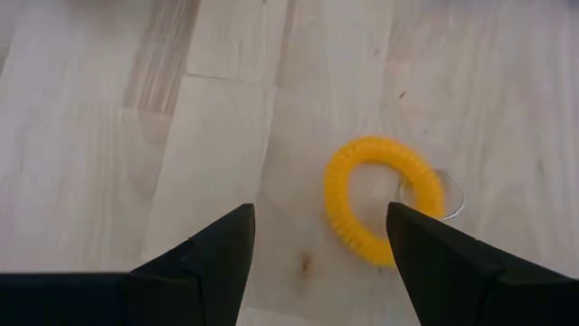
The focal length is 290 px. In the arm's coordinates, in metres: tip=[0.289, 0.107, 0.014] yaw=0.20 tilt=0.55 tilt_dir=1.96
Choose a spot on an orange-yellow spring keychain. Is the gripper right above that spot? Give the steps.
Orange-yellow spring keychain: at (373, 198)
Spot straight below the gripper: (319, 214)
Error right in the picture ≈ 0.024 m
Error up in the picture ≈ 0.007 m
Picture right, in the arm's axes = (cos(yaw), sin(yaw)) = (cos(0.20), sin(0.20)) = (0.980, 0.199)
Picture up, in the arm's axes = (-sin(yaw), cos(yaw)) = (-0.199, 0.980)
Move = error right × picture right + error up × picture up = 0.024 × (0.980, 0.199) + 0.007 × (-0.199, 0.980) = (0.022, 0.012) m
Goal = tip + move = (0.289, 0.107) + (0.022, 0.012) = (0.311, 0.119) m
Distance to move = √(0.022² + 0.012²) = 0.025 m
Lined up (within 0.02 m)? 0.025 ≥ 0.02, so no
